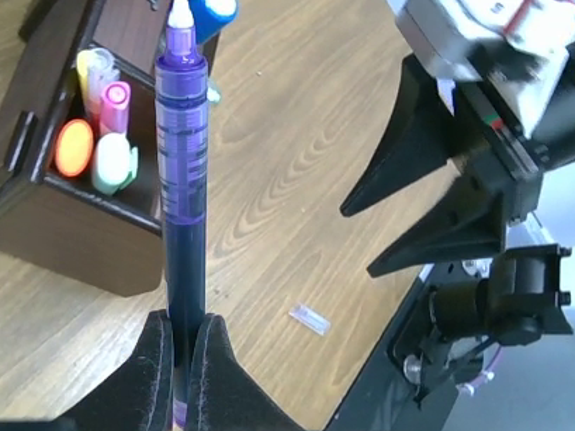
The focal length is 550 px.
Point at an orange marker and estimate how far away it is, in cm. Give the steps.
Pixel: (73, 146)
Edge pixels: (73, 120), (73, 177)
Span in pixels = 177 − 120 = 57 px
Physical span ≈ 2.6 cm
Depth = focal length × physical span ÷ span in pixels = 550 × 2.6 ÷ 57 = 25.1 cm
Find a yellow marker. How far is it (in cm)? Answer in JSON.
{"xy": [86, 63], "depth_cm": 23.9}
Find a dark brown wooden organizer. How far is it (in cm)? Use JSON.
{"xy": [58, 229], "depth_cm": 30.4}
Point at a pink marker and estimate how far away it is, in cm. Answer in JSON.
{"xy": [115, 103], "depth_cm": 22.8}
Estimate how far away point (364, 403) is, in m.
0.532
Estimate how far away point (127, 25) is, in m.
0.300
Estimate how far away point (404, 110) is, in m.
0.310
